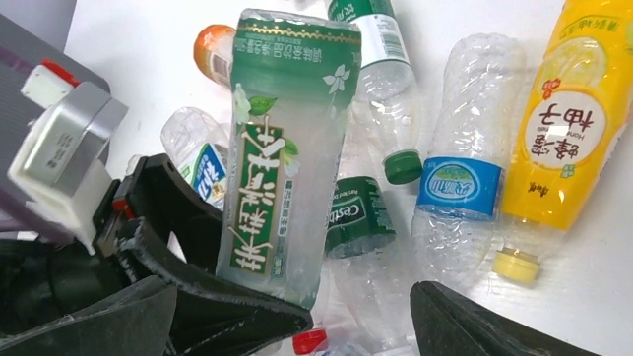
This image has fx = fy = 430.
**How far sideways must you move the gripper to be aligned with the yellow bottle at [609, 32]? Tell me briefly.**
About 208 mm to the right.

**Please estimate how far the yellow bottle at [609, 32] lies ahead of the gripper tips along its pointing axis. Tell me briefly.**
Roughly 198 mm.

